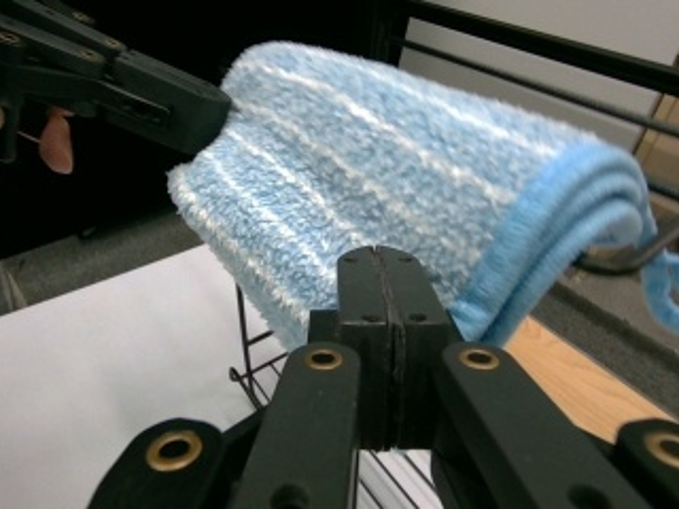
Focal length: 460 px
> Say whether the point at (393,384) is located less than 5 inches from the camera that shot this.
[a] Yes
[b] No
a
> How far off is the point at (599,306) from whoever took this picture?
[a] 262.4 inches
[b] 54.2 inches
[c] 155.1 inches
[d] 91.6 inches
b
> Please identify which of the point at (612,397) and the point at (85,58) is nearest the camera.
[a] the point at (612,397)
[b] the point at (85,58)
b
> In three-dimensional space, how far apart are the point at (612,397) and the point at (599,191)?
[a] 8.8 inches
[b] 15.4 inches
b
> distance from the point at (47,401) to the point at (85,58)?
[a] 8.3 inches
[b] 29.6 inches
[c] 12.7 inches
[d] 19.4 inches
c
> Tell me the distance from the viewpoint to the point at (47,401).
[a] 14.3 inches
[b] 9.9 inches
a
